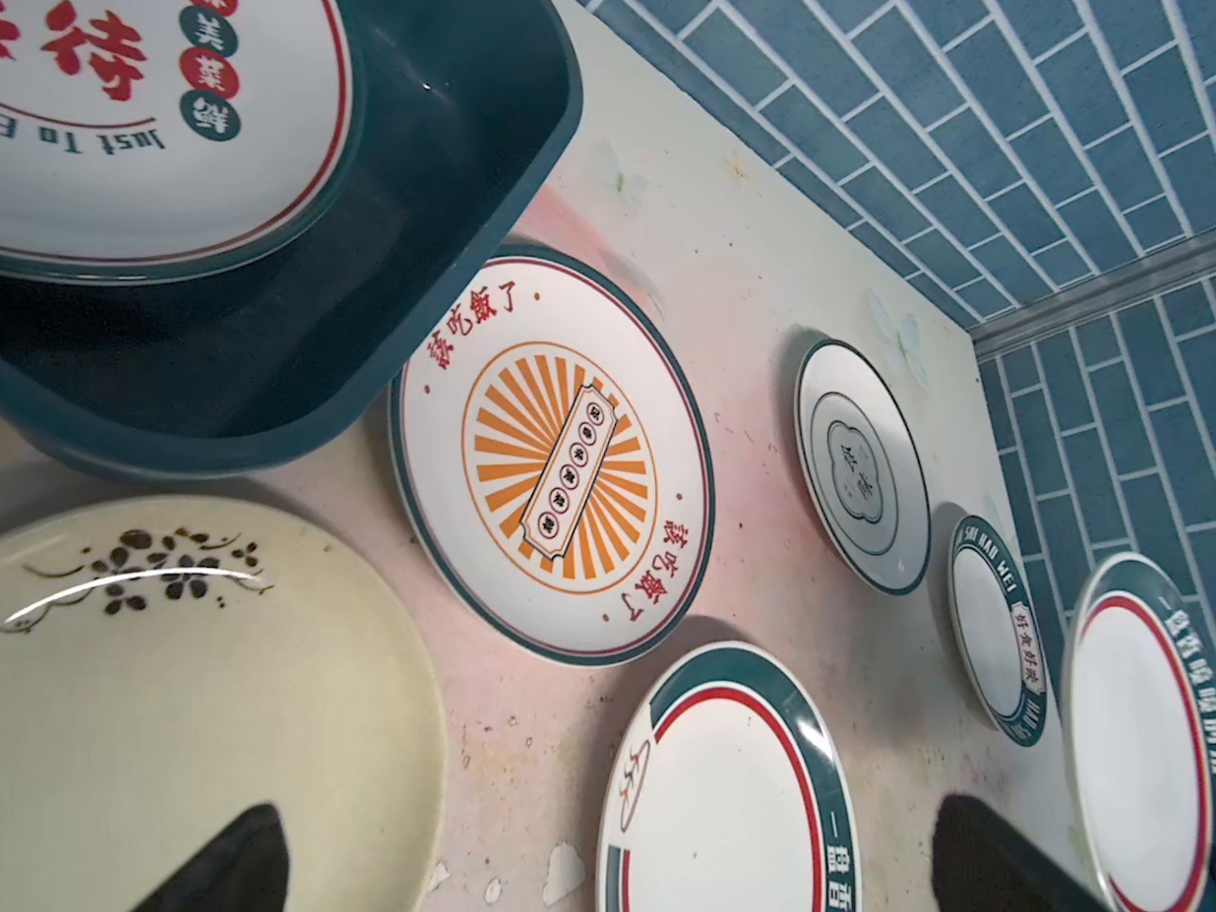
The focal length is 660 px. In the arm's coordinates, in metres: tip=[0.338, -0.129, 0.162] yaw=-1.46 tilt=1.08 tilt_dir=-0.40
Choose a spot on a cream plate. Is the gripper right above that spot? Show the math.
Cream plate: pixel (85, 697)
Where the gripper would land: (257, 799)
Offset right in the picture ≈ -0.048 m
Offset up in the picture ≈ 0.024 m
Picture right, in the arm's axes = (cos(yaw), sin(yaw)) = (cos(-1.46), sin(-1.46)) = (0.111, -0.994)
Picture up, in the arm's axes = (-sin(yaw), cos(yaw)) = (0.994, 0.111)
Move = offset right × picture right + offset up × picture up = -0.048 × (0.111, -0.994) + 0.024 × (0.994, 0.111) = (0.019, 0.050) m
New position = tip + move = (0.338, -0.129) + (0.019, 0.050) = (0.357, -0.079) m
Distance to move = √(0.019² + 0.050²) = 0.053 m
Lined up (within 0.02 m)? 0.053 ≥ 0.02, so no
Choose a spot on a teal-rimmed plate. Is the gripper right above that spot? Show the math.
Teal-rimmed plate: pixel (1147, 725)
Where the gripper would land: (257, 799)
Offset right in the picture ≈ 0.382 m
Offset up in the picture ≈ 0.021 m
Picture right, in the arm's axes = (cos(yaw), sin(yaw)) = (cos(-1.46), sin(-1.46)) = (0.111, -0.994)
Picture up, in the arm's axes = (-sin(yaw), cos(yaw)) = (0.994, 0.111)
Move = offset right × picture right + offset up × picture up = 0.382 × (0.111, -0.994) + 0.021 × (0.994, 0.111) = (0.063, -0.377) m
New position = tip + move = (0.338, -0.129) + (0.063, -0.377) = (0.401, -0.506) m
Distance to move = √(0.063² + (-0.377)²) = 0.382 m
Lined up (within 0.02 m)? 0.382 ≥ 0.02, so no
